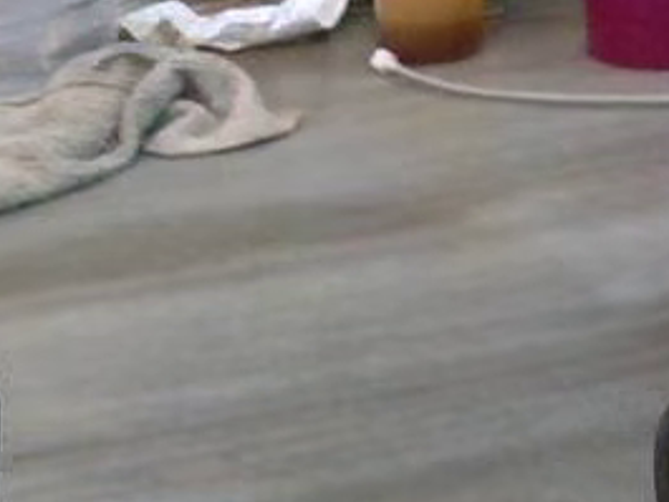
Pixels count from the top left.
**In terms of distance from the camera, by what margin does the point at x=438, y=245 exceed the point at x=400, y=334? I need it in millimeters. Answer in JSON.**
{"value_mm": 46}

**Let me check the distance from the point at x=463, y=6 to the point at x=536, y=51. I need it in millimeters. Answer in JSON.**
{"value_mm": 39}

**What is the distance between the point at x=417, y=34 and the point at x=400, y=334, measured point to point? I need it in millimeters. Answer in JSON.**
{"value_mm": 244}

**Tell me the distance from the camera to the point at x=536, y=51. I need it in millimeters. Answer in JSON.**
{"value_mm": 480}

